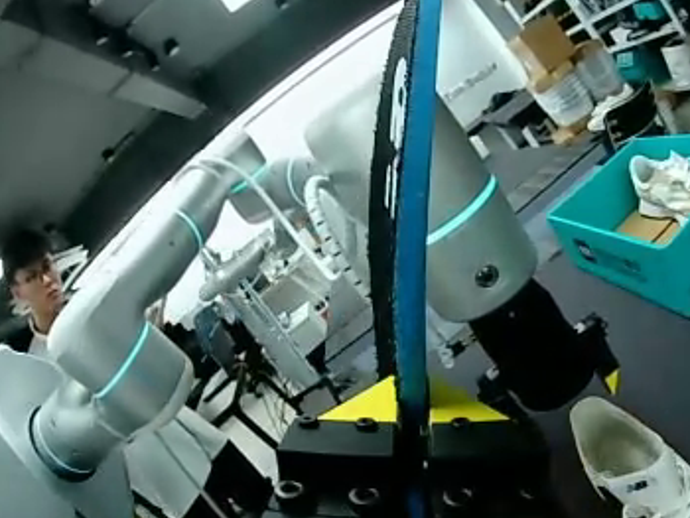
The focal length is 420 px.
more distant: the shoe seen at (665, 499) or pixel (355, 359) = pixel (355, 359)
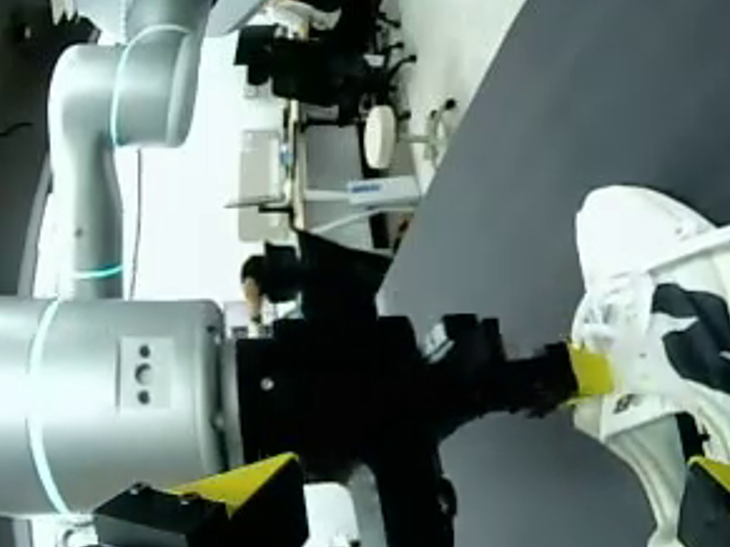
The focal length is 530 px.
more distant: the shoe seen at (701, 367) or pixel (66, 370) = shoe seen at (701, 367)
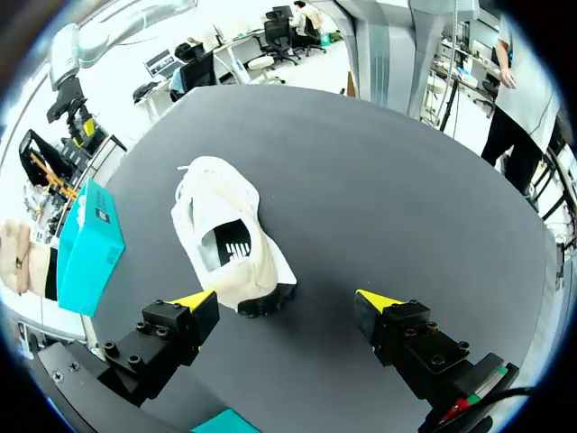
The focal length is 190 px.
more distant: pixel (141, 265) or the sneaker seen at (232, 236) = pixel (141, 265)
